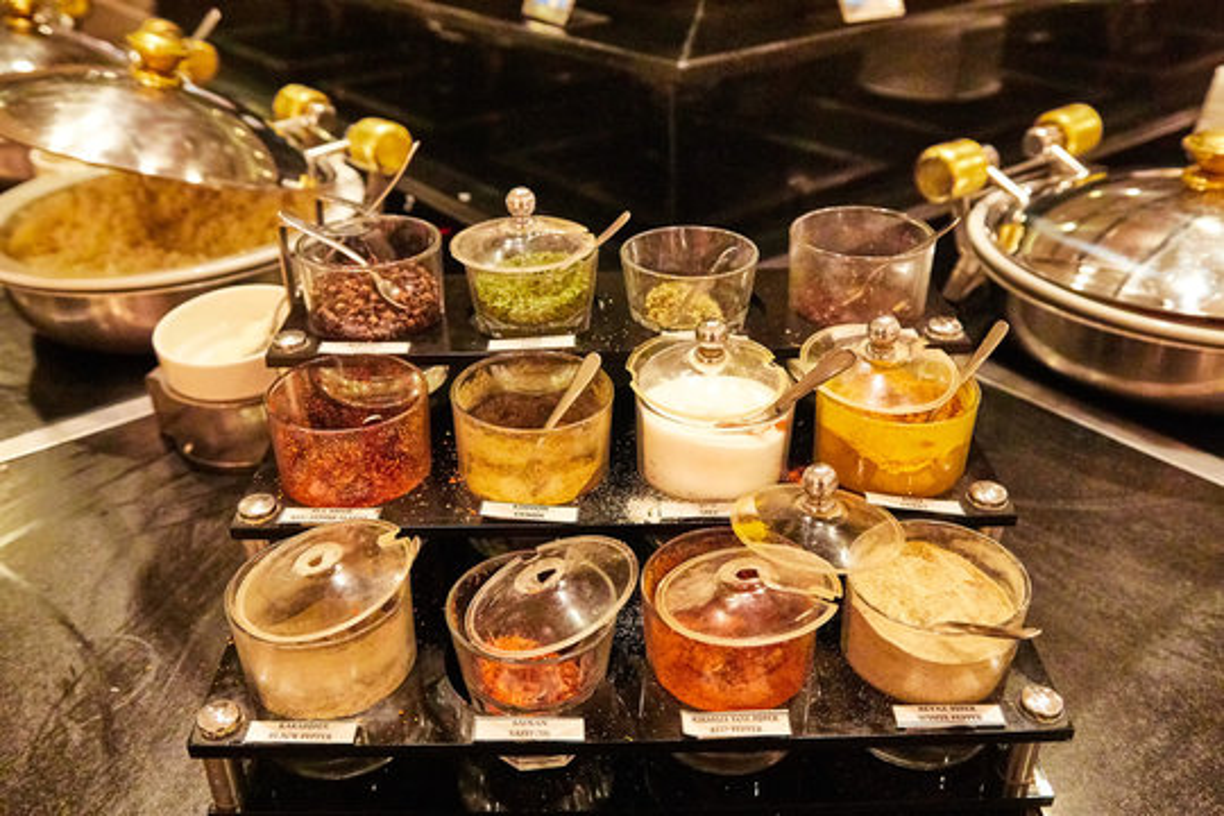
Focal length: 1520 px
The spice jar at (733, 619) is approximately 3.6 inches in width.
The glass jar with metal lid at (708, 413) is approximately 3.6 inches in width.
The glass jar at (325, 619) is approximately 4.1 inches in width.
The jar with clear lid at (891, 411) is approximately 3.7 inches in width.
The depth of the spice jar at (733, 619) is 30.9 inches.
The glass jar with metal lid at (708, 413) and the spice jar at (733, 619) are 4.6 inches apart.
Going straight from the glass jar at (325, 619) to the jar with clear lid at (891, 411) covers 12.8 inches.
